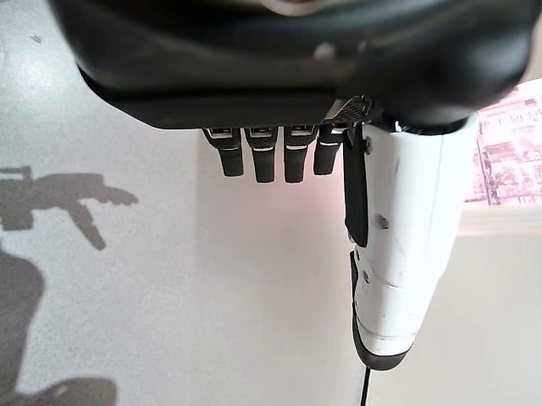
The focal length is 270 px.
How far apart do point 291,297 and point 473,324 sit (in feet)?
2.924

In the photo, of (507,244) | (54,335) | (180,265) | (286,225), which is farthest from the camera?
(507,244)

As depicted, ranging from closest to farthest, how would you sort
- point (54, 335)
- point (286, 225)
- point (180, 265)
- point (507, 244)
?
point (54, 335), point (180, 265), point (286, 225), point (507, 244)

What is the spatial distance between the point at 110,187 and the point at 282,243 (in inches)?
23.01

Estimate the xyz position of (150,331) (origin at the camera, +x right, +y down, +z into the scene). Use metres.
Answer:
(-0.282, 0.296, 0.602)

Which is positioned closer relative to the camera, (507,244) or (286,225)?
(286,225)

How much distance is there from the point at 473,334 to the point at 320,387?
72.6 cm

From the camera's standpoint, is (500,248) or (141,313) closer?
(141,313)

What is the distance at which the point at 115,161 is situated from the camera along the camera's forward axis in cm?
57.8

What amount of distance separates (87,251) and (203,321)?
1.089 ft

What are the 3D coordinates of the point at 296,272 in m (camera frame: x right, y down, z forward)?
(0.069, 0.288, 1.047)

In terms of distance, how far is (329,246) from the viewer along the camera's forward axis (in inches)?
49.97

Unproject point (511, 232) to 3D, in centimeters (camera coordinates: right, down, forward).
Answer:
(120.8, 18.2, 142.1)

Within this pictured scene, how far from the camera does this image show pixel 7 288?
43.3 cm

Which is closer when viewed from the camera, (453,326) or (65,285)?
(65,285)

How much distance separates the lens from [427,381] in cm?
116.7

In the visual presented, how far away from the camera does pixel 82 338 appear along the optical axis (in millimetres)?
505

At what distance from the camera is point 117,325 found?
55.3 cm

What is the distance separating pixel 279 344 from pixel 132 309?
0.538 meters

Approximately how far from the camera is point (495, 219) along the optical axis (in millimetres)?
1459

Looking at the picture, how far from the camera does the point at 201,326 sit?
2.305 feet

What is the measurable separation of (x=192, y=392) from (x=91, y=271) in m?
0.387

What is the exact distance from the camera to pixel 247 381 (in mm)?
804
